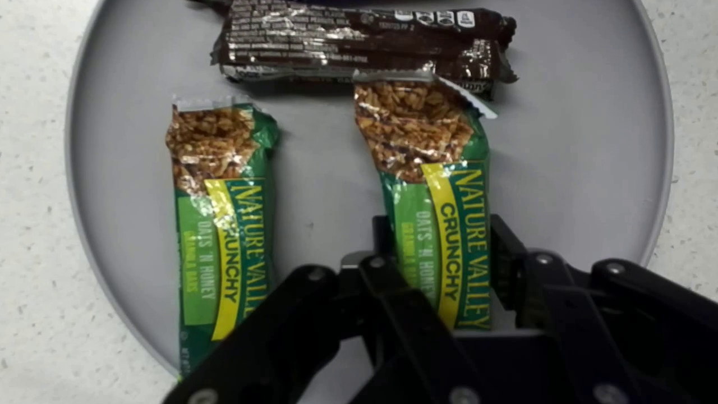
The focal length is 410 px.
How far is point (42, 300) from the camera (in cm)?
20.3
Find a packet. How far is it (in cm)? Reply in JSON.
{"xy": [222, 133], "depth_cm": 17.9}
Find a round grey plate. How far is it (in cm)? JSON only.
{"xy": [579, 132], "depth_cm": 18.8}
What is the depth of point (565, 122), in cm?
18.9
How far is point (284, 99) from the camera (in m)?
0.193
